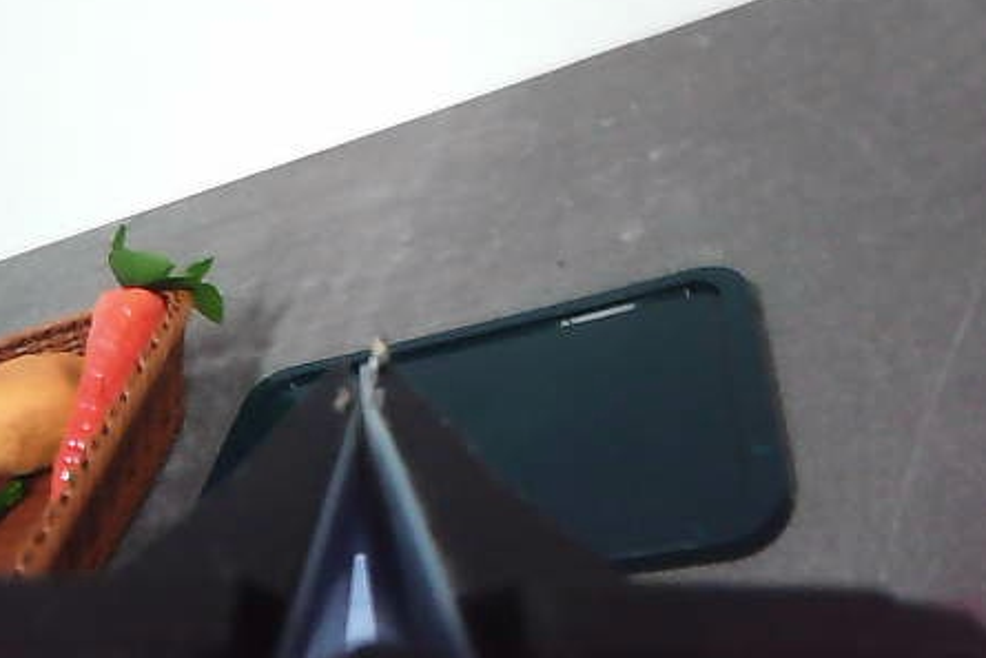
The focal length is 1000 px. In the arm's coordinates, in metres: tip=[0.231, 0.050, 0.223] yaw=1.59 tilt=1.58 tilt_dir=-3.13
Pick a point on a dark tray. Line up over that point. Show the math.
Dark tray: pixel (610, 408)
Going straight down, the gripper lands: below the picture
Offset right in the picture ≈ 0.037 m
Offset up in the picture ≈ 0.257 m
Picture right, in the arm's axes = (cos(yaw), sin(yaw)) = (cos(1.59), sin(1.59)) = (-0.019, 1.000)
Picture up, in the arm's axes = (-sin(yaw), cos(yaw)) = (-1.000, -0.019)
Move = offset right × picture right + offset up × picture up = 0.037 × (-0.019, 1.000) + 0.257 × (-1.000, -0.019) = (-0.258, 0.032) m
Target = tip + move = (0.231, 0.050) + (-0.258, 0.032) = (-0.027, 0.082) m
Length of the move = √((-0.258)² + 0.032²) = 0.260 m
Lined up to begin with (within 0.02 m)? 0.260 ≥ 0.02, so no
